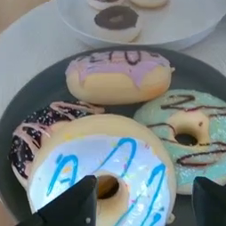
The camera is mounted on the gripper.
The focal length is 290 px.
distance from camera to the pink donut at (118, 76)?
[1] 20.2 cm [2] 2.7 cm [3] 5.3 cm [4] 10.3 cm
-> [1] 20.2 cm
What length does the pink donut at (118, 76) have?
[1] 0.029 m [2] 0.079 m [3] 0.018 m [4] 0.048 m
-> [2] 0.079 m
